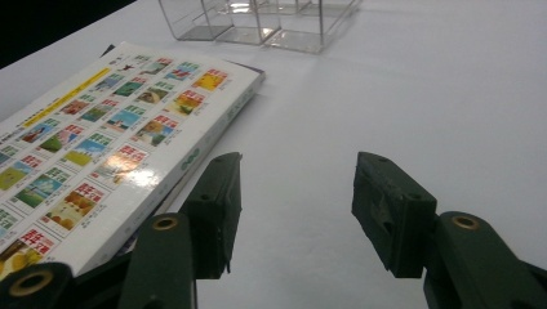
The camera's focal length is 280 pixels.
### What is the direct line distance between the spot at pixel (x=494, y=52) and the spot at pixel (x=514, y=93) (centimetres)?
6.7 centimetres.

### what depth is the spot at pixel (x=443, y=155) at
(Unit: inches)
7.7 inches.

